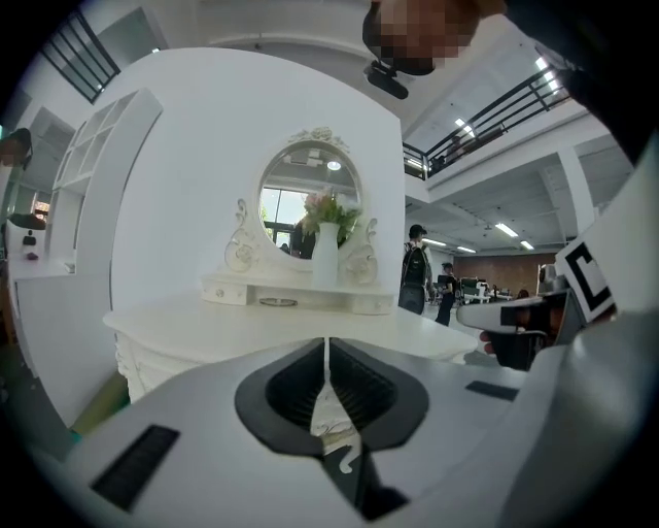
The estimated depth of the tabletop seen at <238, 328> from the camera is 31.9 centimeters.
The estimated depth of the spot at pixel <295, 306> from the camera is 56.4 centimeters.
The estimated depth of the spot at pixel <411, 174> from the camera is 269.6 centimeters.
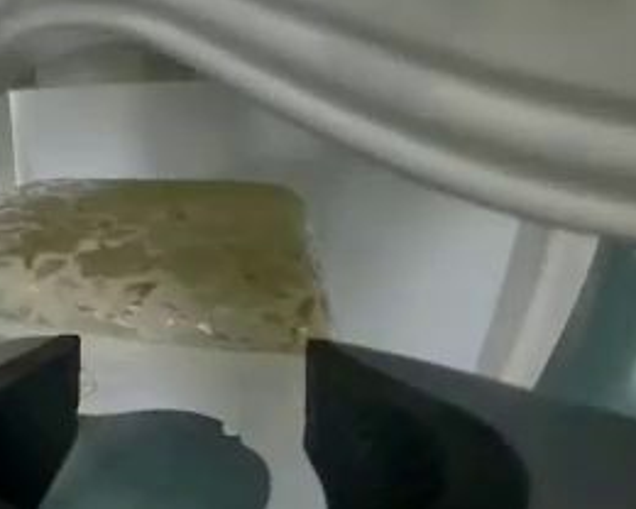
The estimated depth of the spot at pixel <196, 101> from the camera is 43.0 centimeters.
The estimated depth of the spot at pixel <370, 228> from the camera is 47.8 centimeters.
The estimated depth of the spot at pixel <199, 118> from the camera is 44.4 centimeters.
